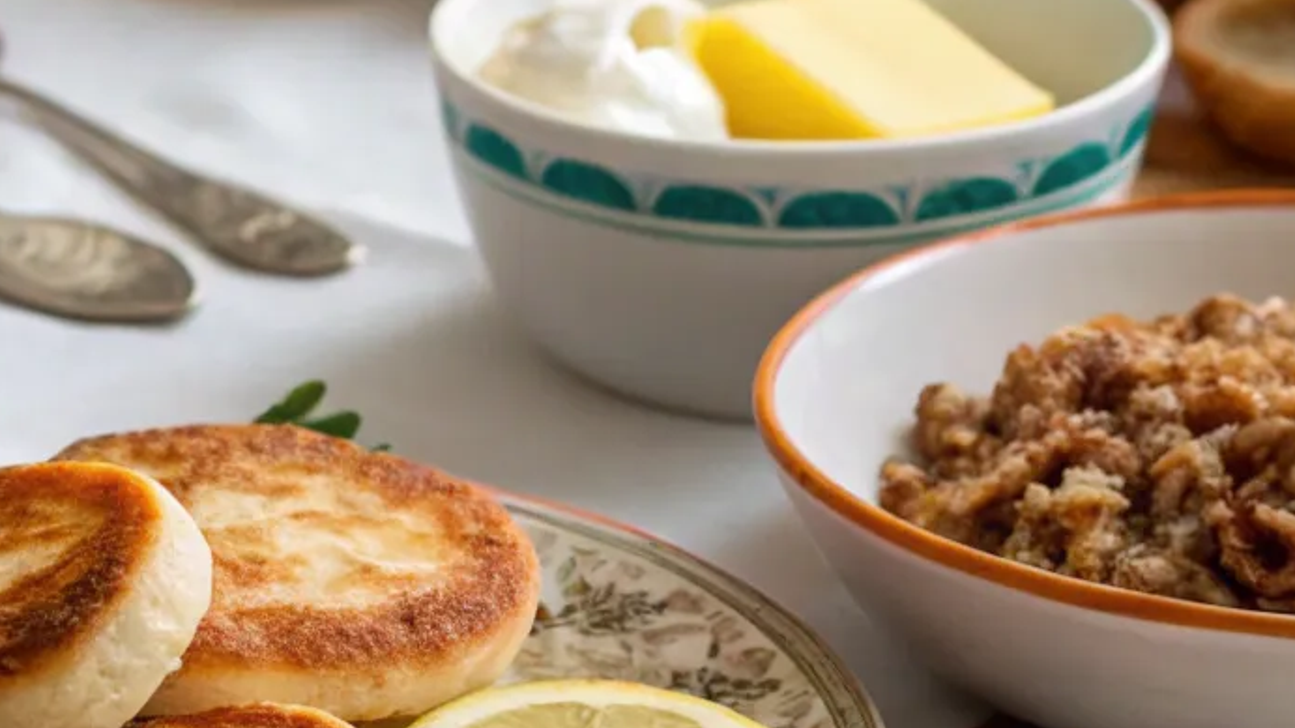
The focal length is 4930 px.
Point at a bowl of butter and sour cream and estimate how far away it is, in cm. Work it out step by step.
Position in the image: (770, 120)
Edges: (457, 188), (1166, 38)
Span in pixels = √((1166 − 457)² + (188 − 38)²) = 725 px
True span ≈ 11.3 cm
Distance = focal length × true span / span in pixels = 4930 × 11.3 / 725 = 76.8 cm
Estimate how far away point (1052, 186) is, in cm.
76.5
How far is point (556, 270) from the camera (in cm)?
76.6
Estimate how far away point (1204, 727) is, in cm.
65.6
